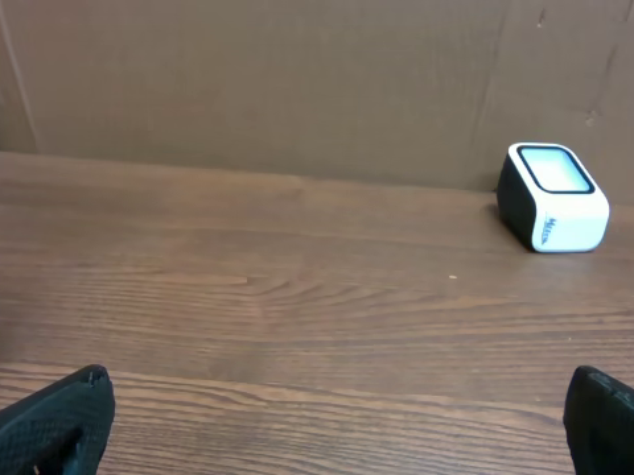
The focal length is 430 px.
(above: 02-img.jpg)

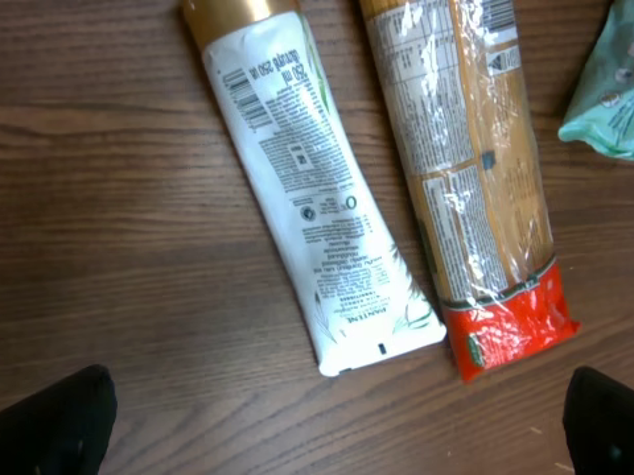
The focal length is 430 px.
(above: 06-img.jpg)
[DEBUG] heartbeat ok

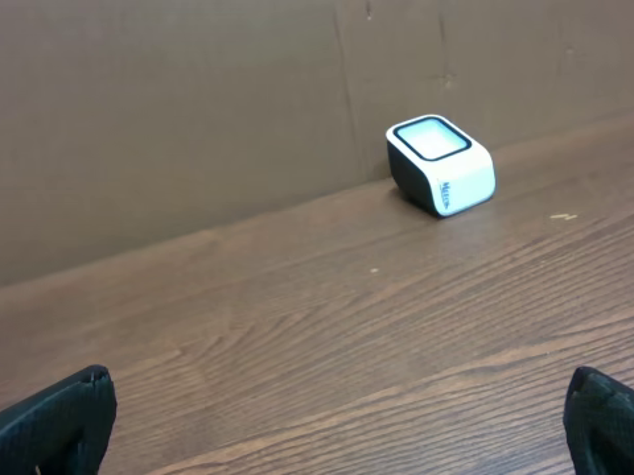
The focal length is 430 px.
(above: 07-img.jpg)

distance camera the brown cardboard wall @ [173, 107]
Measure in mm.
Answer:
about 559mm
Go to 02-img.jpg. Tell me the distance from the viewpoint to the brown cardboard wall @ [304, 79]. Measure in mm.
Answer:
about 580mm
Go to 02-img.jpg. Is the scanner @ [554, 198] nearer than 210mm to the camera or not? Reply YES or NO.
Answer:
NO
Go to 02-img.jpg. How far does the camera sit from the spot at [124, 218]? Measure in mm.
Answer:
about 498mm
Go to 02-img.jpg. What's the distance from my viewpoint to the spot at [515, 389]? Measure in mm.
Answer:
about 307mm
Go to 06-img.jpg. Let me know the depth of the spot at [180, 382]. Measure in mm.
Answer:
about 238mm
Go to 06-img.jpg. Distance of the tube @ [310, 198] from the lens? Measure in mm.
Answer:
about 206mm
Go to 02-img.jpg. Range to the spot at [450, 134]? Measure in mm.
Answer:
about 591mm
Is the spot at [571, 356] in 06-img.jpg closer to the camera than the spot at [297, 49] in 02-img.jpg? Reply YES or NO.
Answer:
YES
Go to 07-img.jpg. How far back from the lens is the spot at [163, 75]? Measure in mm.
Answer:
about 541mm
